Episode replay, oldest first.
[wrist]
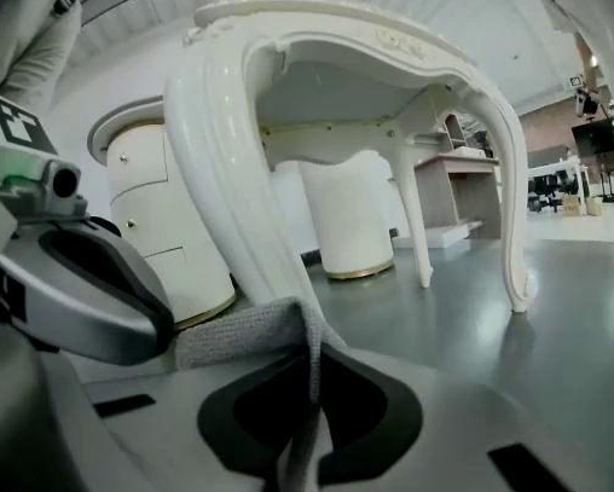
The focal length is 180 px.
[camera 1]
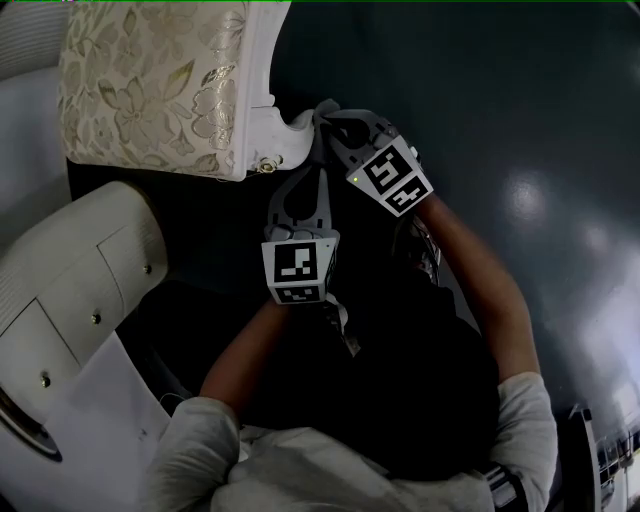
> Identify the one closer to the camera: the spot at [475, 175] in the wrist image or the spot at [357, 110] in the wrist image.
It's the spot at [357, 110] in the wrist image.
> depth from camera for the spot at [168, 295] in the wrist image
Its depth is about 47.4 cm.
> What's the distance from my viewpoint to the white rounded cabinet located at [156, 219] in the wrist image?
Close to 47.2 cm.
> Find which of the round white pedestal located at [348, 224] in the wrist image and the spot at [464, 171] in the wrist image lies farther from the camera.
The spot at [464, 171] in the wrist image, by depth.
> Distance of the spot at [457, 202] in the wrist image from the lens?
Estimated at 122.3 cm.
